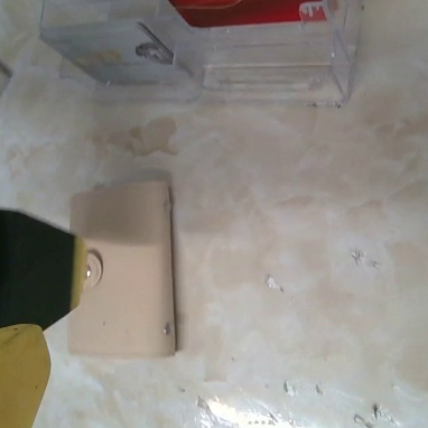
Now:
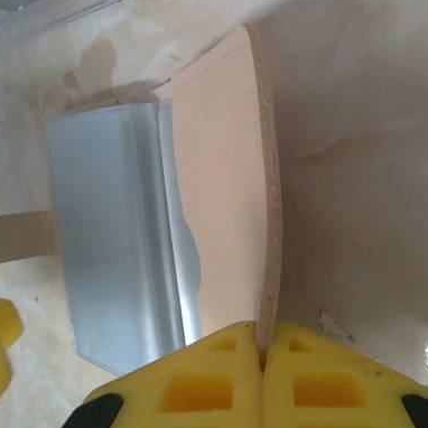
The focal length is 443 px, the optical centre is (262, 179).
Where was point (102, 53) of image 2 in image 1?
[166, 124]
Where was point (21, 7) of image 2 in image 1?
[109, 82]
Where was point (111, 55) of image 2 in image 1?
[173, 128]
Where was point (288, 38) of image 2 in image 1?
[280, 148]
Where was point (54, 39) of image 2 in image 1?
[130, 107]
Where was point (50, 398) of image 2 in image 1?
hidden
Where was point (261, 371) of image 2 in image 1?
on the gripper
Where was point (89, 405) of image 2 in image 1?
on the gripper
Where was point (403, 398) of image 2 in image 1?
on the gripper
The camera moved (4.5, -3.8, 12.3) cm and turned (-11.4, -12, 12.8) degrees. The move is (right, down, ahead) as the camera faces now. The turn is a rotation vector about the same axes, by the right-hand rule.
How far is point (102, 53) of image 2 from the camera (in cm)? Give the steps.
In image 1: (166, 124)
Lens distortion: small
With the camera's turn undone = (166, 124) rotated by (11.4, 12, -12.8) degrees = (238, 47)
Shift in x = 238 - 102 = 136 px
Pixels from centre = 238 - 262 = -24 px
Depth = (focal length * move right - pixels from centre * move ahead) / shift = (443 * 4.5 - (-24) * 12.3) / 136 = (1993.5 - (-295.2)) / 136 = 2288.7 / 136 = 16.8 cm
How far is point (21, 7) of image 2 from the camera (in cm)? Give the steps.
In image 1: (109, 82)
Lens distortion: small
With the camera's turn undone = (109, 82) rotated by (11.4, 12, -12.8) degrees = (174, 20)
Shift in x = 174 - 21 = 153 px
Pixels from centre = 174 - 262 = -88 px
Depth = (focal length * move right - pixels from centre * move ahead) / shift = (443 * 4.5 - (-88) * 12.3) / 153 = (1993.5 - (-1082.4)) / 153 = 3075.9 / 153 = 20.1 cm
